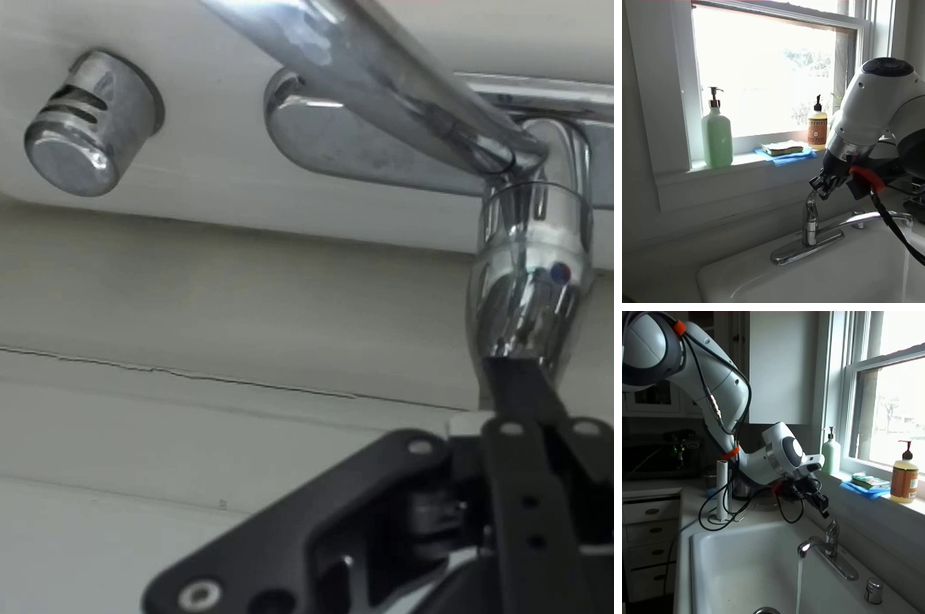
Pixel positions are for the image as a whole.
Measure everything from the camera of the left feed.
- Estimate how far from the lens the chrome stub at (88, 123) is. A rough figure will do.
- 28 centimeters
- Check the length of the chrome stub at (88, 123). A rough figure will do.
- 7 centimeters
